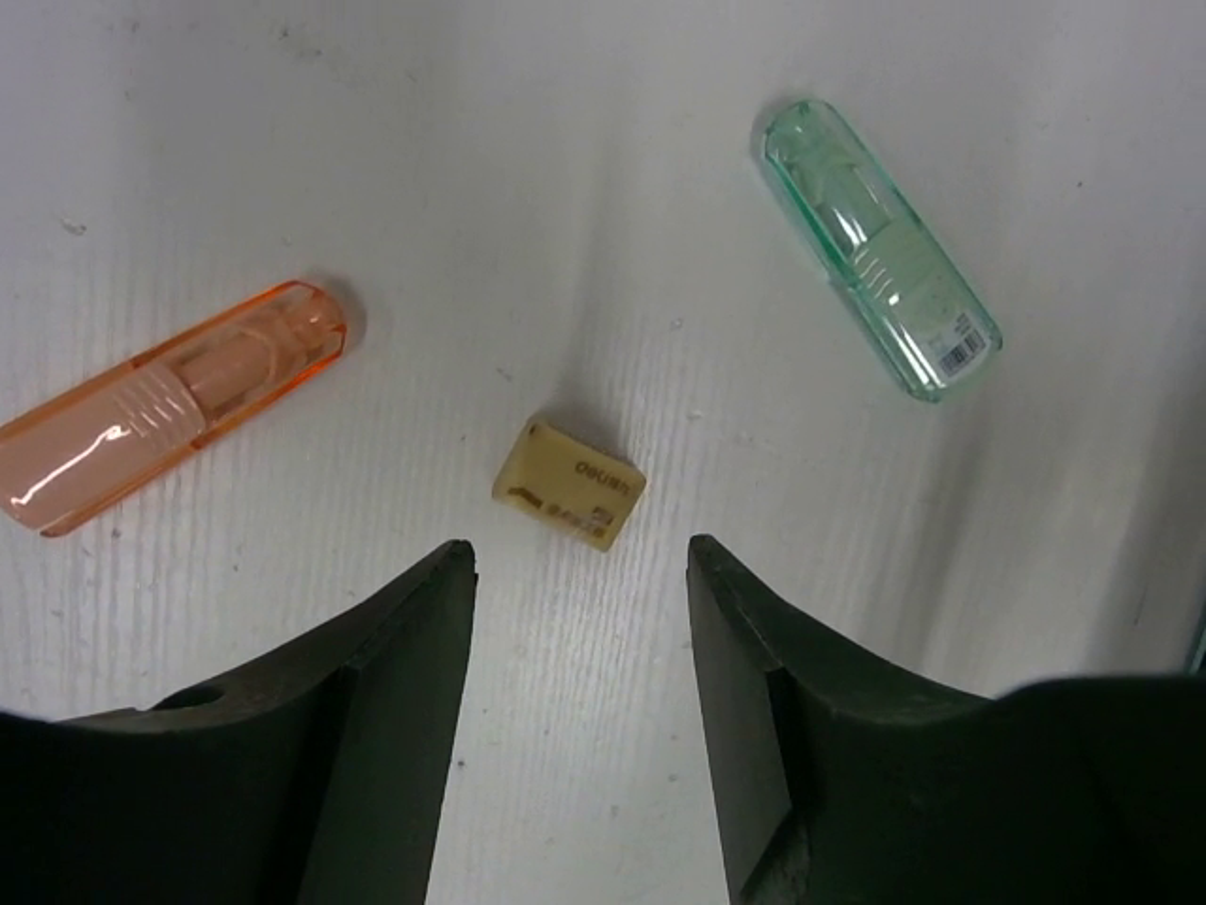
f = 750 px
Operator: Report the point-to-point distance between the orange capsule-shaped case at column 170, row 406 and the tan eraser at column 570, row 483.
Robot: Somewhere around 0.091 meters.
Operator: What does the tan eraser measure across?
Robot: Around 0.021 meters, I'd say.
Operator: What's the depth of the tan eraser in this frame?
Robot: Looks like 0.183 meters.
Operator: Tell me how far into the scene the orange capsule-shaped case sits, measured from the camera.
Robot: It's 0.162 meters away.
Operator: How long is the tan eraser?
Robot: Maybe 0.034 meters.
